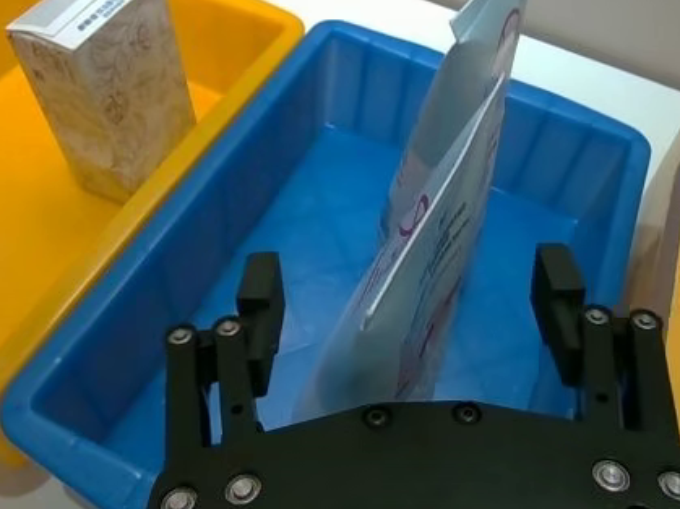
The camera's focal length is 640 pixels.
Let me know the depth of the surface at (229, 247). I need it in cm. 31 cm
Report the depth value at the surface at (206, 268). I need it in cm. 29 cm
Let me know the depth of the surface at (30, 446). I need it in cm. 20 cm
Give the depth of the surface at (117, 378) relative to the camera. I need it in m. 0.25 m
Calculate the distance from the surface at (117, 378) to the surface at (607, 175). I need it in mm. 242 mm
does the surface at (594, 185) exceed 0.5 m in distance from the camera no
